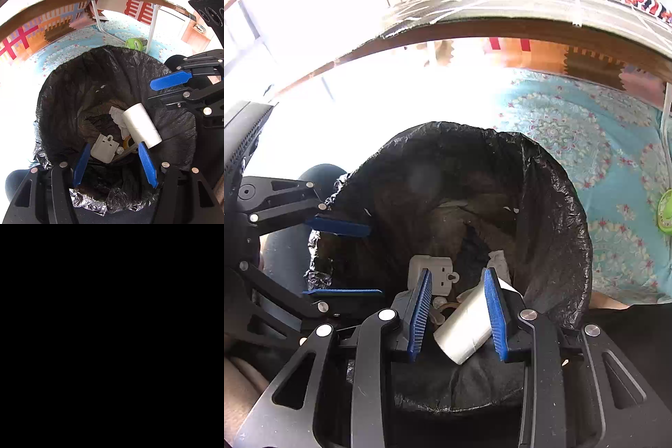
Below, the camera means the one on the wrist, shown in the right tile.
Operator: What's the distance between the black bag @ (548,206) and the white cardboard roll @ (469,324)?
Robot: 12.8 centimeters
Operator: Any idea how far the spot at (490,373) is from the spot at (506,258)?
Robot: 14.2 centimeters
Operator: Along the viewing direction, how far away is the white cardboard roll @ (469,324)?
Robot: 18.5 centimeters
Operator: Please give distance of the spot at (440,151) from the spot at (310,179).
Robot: 22.9 centimeters
